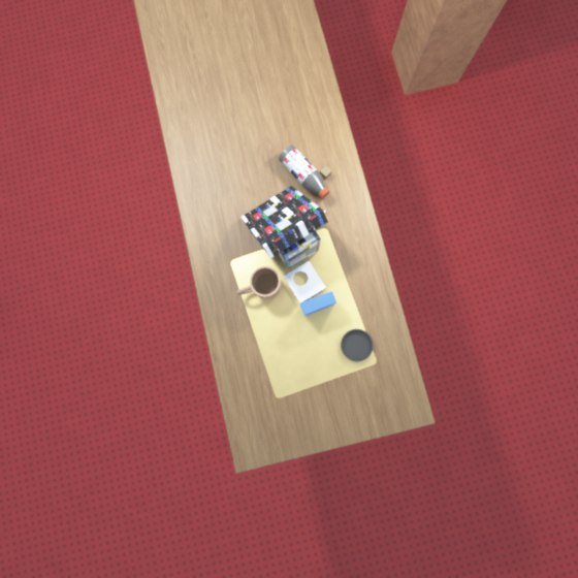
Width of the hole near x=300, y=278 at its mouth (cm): 4
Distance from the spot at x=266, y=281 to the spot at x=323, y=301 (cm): 17
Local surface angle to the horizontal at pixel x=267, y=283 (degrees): 0
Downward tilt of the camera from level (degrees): 82
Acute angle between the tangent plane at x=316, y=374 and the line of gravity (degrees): 90
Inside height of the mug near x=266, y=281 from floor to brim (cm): 7
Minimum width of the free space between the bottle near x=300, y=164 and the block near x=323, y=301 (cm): 25
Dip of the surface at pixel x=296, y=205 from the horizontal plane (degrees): 46
